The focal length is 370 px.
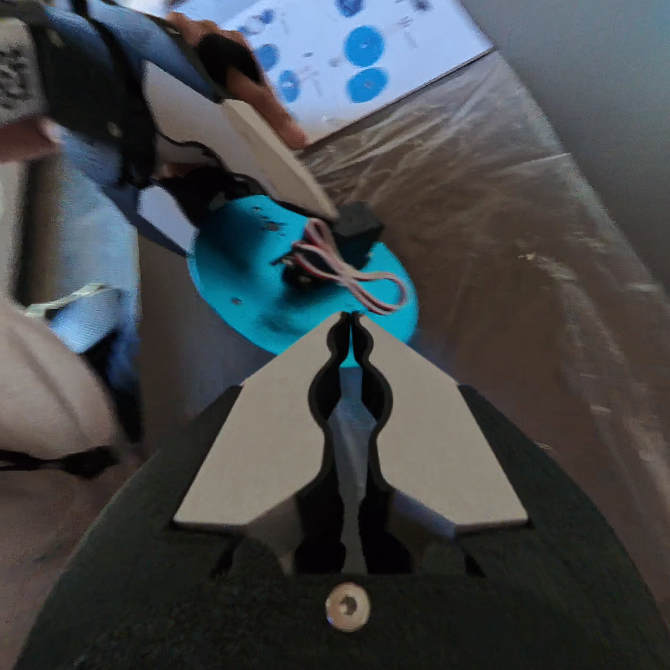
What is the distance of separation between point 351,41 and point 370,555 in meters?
0.382

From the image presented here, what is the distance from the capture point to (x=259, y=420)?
8.5 cm

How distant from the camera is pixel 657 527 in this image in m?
0.141

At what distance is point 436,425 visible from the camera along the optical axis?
3.20 inches

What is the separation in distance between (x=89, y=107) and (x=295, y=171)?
11.2cm

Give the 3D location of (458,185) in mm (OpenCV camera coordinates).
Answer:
(79, -94, 235)

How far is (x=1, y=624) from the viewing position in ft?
0.737

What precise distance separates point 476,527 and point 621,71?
0.963 ft

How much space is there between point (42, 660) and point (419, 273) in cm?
21.2

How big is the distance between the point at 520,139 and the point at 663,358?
0.154m

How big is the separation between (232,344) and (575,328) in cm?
20.5

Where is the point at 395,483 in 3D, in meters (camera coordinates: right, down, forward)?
(0.012, 0.029, 0.068)

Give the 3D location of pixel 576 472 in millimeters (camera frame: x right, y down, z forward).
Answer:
(111, 64, 158)

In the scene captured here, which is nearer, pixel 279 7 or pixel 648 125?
pixel 648 125

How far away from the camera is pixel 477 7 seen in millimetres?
284

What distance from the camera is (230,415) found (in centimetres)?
8.8

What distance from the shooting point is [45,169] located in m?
1.983

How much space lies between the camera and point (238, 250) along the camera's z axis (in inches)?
7.37

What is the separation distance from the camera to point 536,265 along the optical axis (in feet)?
0.652
